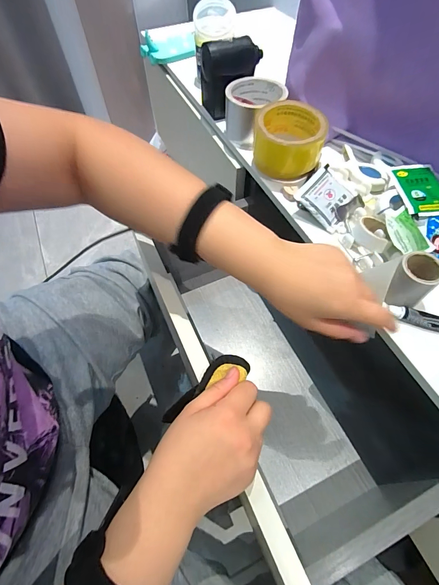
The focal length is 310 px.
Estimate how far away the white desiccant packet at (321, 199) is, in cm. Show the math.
Edges: (302, 185), (341, 223)
Physical size ≈ 6.8 cm
Apparent size = √((341 - 302)² + (223 - 185)²) = 54 px
Distance from the camera = focal length × physical size / apparent size = 310 × 6.8 / 54 = 39.0 cm
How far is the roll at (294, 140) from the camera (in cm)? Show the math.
Edges: (290, 100), (290, 181)
Physical size ≈ 11.3 cm
Apparent size = 181 - 100 = 81 px
Distance from the camera = focal length × physical size / apparent size = 310 × 11.3 / 81 = 43.2 cm
